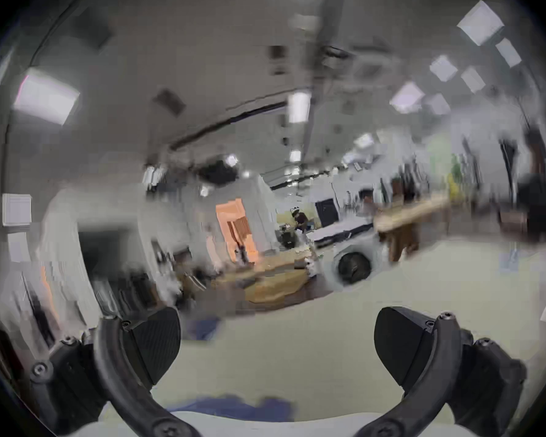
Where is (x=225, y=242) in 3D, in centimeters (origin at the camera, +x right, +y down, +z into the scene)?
(-182.0, 89.8, 644.1)

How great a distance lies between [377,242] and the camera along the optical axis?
4.449 ft

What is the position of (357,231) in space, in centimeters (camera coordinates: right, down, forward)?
(72.1, 11.1, 136.9)

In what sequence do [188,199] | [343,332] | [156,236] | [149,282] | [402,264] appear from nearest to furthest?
[343,332] < [402,264] < [149,282] < [156,236] < [188,199]

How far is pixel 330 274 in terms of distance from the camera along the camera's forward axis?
1403 mm

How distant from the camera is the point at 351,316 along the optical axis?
65.4 cm

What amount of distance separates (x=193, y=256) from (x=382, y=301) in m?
6.20

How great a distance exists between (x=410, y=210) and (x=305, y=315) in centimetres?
165.3

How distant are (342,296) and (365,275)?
0.69m

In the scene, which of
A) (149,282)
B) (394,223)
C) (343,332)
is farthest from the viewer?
(149,282)

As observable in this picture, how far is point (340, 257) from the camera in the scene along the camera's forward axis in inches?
54.75

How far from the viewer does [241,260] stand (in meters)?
3.54

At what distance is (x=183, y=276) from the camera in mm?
4058

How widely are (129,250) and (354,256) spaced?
549.8 cm

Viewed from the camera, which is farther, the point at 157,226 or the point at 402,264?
the point at 157,226

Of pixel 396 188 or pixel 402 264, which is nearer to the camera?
pixel 402 264

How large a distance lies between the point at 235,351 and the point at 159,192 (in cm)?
600.4

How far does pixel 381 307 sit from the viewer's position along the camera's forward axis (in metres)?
0.61

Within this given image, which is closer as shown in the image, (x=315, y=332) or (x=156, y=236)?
(x=315, y=332)

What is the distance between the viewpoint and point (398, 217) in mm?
1483

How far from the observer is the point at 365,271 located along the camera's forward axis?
1.41 metres

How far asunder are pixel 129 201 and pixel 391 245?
18.784 feet

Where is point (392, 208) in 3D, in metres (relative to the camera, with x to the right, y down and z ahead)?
(1.436, -0.132, 1.784)
